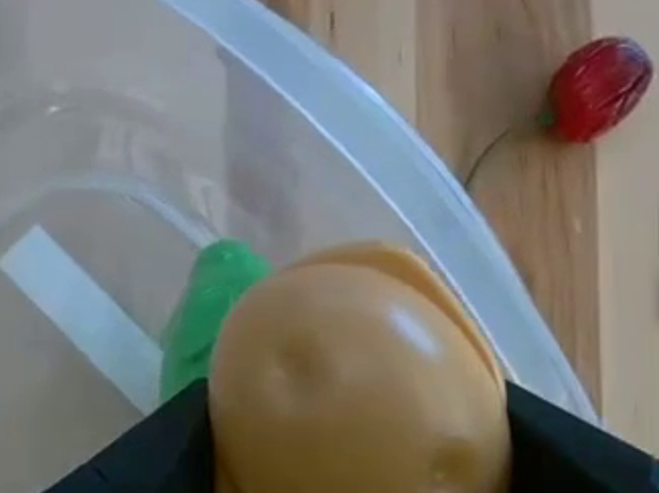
Input: To list the tan potato near (357, 386) ahead of the red strawberry near (601, 80) when naming things across the image from one edge to the other, which edge, right or left, do you begin at?
Output: Left
Input: If a tool sweeps the tan potato near (357, 386) rightward in the camera image, does the tan potato near (357, 386) get closer to the red strawberry near (601, 80)?
Output: Yes
